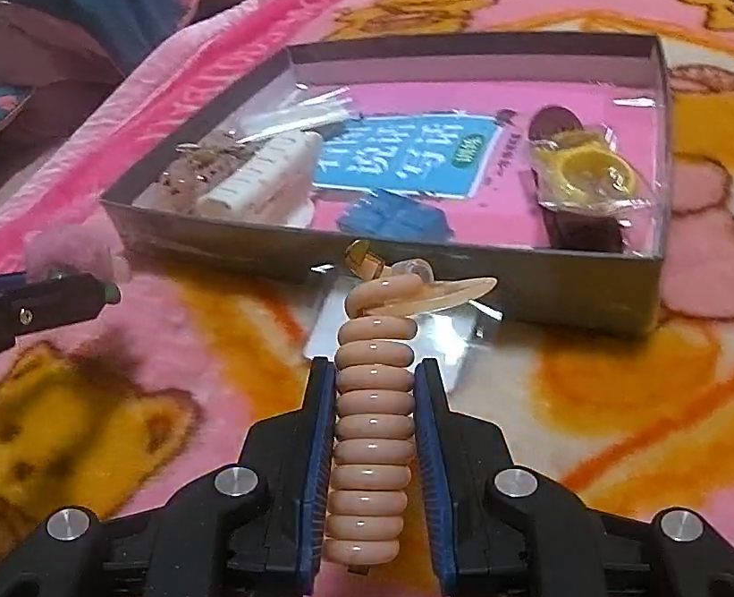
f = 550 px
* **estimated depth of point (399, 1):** 559 millimeters.
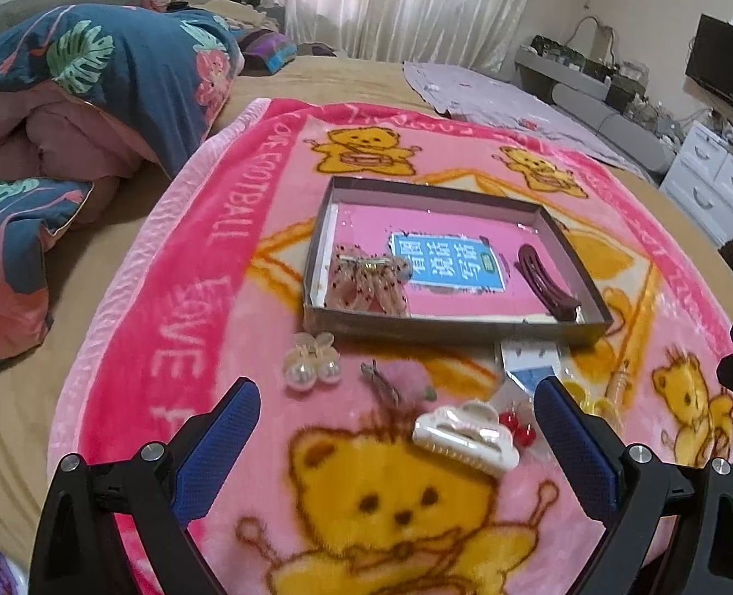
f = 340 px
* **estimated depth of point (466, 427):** 212 millimeters.
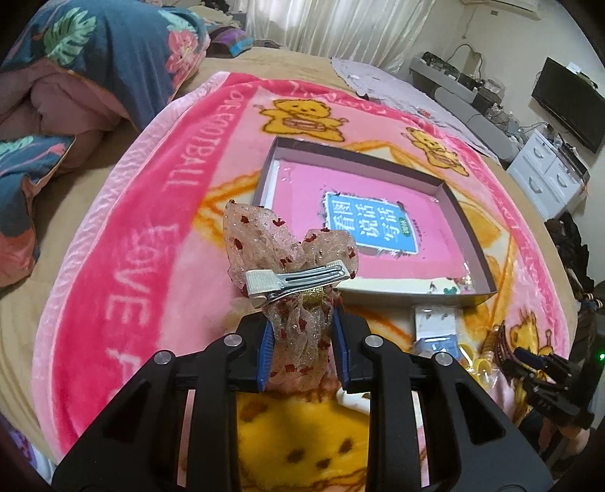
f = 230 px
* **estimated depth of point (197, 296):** 188 millimeters.
